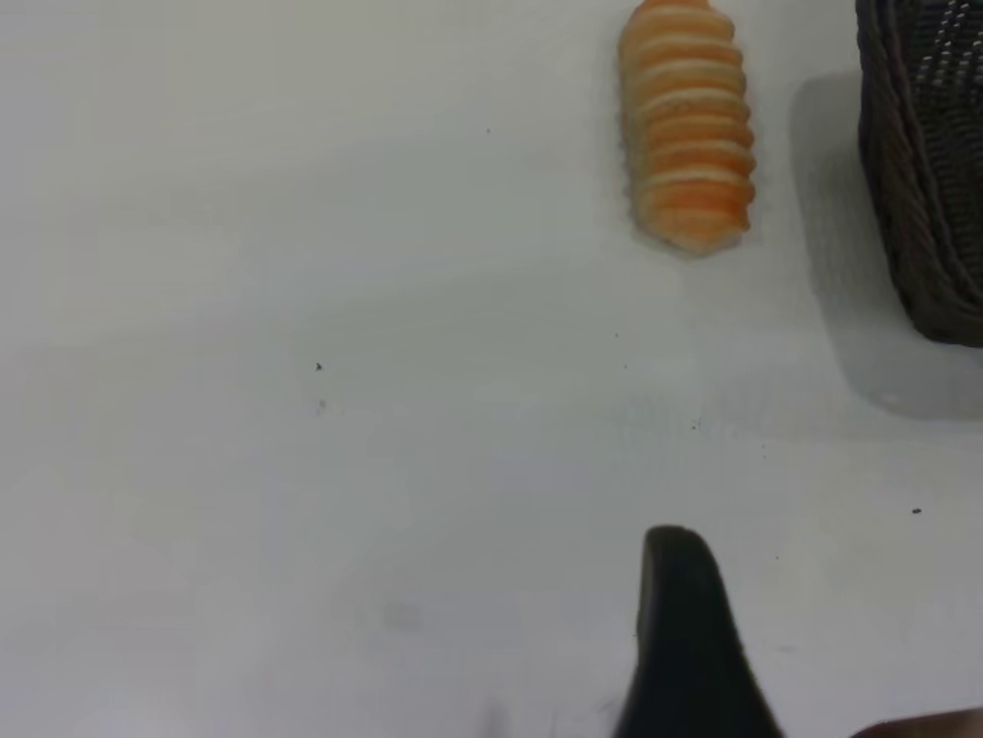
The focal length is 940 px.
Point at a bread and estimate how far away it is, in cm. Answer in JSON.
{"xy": [687, 134], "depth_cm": 47.5}
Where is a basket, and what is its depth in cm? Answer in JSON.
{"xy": [919, 45], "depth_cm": 48.3}
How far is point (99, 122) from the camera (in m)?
0.545
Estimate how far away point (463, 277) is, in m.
0.500
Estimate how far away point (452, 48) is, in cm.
55.0
